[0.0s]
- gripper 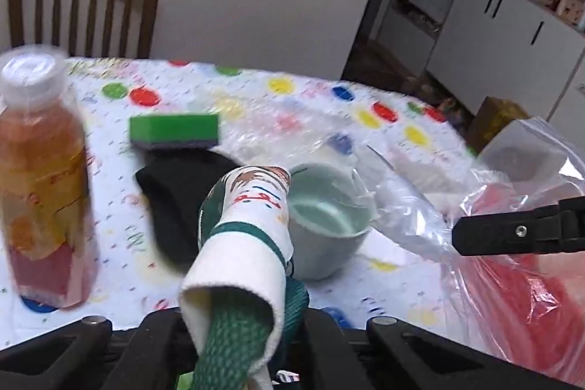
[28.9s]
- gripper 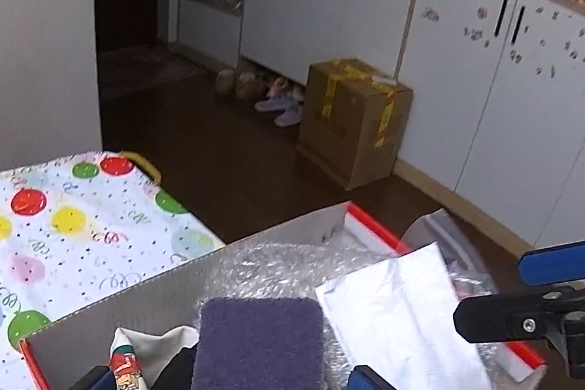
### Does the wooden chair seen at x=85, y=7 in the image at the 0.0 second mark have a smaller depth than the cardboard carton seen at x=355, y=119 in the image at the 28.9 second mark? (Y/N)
Y

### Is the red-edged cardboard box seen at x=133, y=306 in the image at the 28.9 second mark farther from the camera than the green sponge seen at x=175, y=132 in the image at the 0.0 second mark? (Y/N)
N

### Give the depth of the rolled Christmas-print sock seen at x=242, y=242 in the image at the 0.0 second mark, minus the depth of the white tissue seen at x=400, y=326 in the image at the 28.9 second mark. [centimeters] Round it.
-19cm

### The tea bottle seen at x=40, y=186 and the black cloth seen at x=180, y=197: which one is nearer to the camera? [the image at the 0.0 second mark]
The tea bottle

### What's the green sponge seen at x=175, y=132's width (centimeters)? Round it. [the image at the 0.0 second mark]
Roughly 3cm

